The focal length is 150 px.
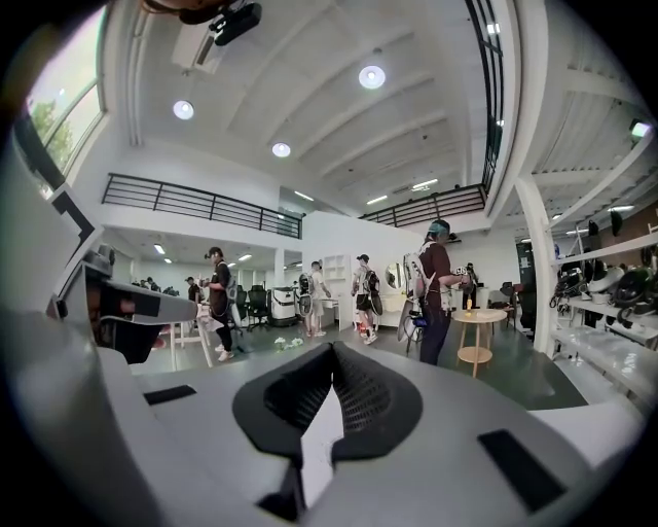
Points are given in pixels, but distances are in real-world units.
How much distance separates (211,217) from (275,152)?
3.116m

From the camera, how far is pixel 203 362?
2005mm

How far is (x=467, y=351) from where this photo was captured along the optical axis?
5.111ft

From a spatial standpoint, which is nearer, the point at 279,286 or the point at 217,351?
the point at 217,351

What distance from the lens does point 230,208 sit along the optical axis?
4655mm

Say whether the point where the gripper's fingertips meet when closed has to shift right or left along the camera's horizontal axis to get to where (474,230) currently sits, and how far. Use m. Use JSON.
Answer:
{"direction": "right", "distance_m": 4.929}

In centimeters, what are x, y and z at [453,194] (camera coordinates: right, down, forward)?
(465.2, -272.8, 478.6)

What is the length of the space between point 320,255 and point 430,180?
8.283m

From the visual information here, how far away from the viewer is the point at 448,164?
6.457m

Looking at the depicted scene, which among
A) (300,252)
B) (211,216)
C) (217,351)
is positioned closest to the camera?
(217,351)

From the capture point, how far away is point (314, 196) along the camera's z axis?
777.6cm

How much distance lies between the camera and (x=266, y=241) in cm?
543.4

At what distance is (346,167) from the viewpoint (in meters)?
7.508

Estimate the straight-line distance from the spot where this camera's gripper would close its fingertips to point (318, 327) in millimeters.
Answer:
4251

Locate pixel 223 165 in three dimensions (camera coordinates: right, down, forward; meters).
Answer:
(-3.984, -3.648, 4.426)

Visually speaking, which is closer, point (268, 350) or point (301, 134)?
point (268, 350)

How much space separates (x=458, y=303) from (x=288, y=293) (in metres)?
6.735

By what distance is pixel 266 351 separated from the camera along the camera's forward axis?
2781 millimetres

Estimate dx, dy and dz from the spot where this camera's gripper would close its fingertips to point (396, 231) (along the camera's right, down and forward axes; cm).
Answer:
(181.1, -101.6, 407.8)

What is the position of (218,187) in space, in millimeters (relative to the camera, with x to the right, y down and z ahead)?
(-3917, -2649, 4319)

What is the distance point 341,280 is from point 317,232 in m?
2.253

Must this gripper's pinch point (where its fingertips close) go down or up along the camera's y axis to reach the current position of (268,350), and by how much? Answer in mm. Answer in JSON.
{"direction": "down", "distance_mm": 1696}

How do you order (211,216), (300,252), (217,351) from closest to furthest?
(217,351)
(211,216)
(300,252)

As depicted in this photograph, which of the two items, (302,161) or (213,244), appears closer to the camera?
(213,244)

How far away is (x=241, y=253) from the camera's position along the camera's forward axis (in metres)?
5.951

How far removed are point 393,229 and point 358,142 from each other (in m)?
4.944

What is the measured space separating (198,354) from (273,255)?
189.55 inches
